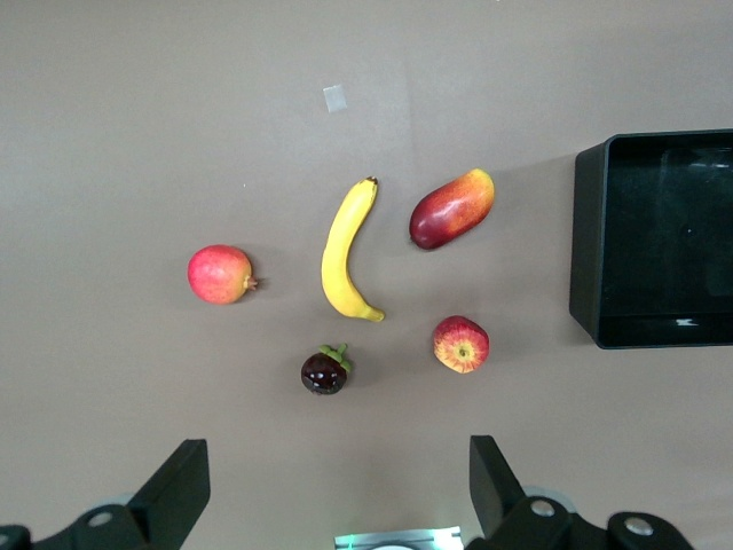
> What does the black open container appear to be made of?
Apparently plastic
> The small red apple at pixel column 460, row 345 — depth, in mm? Digits only.
556
> distance camera the yellow banana at pixel column 345, row 245
(in mm) Digits only.
571
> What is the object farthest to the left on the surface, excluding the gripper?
It appears to be a pomegranate.
> What's the length of the vector from the yellow banana at pixel column 345, row 245 to the small red apple at pixel column 460, row 345, in mm? Digits only.
193
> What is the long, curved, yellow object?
It is a banana.
